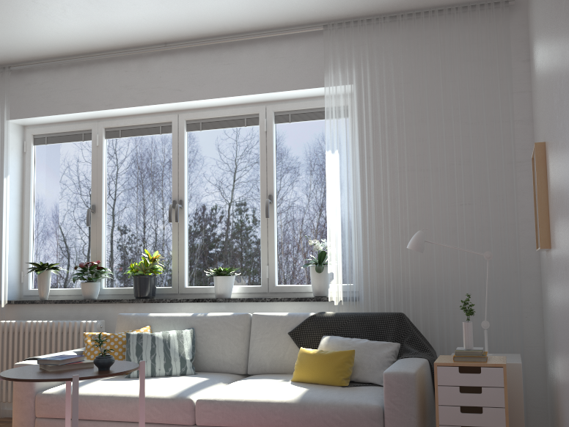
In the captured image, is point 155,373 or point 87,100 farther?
point 87,100

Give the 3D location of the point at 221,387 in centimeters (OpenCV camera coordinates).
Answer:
(-39, 106, 398)

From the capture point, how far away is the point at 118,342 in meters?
4.39

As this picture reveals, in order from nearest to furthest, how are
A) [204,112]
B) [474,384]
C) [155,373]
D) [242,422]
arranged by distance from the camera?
[474,384], [242,422], [155,373], [204,112]

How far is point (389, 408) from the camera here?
3.25 m

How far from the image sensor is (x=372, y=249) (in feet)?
14.5

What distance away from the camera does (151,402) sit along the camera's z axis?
3683 millimetres

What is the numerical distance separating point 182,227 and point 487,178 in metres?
2.40

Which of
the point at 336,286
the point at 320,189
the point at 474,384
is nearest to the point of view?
the point at 474,384

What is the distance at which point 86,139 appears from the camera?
563 cm

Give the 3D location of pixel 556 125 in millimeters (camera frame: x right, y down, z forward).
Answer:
(1035, -336, 2427)

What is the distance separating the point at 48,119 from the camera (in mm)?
5593

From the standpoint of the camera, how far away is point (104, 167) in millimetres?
5543

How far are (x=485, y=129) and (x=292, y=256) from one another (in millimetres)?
1700

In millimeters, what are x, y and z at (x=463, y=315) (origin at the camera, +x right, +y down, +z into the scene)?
(1168, 664, 4200)

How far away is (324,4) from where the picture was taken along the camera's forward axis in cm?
439

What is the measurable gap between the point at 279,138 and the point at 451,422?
2.64 meters

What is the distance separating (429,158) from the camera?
14.2 ft

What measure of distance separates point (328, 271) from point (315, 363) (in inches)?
36.0

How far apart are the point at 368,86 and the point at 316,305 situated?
158cm

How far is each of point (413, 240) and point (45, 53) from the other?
3.38 m

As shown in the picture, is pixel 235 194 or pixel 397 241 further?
pixel 235 194

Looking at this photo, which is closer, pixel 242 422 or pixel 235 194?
pixel 242 422
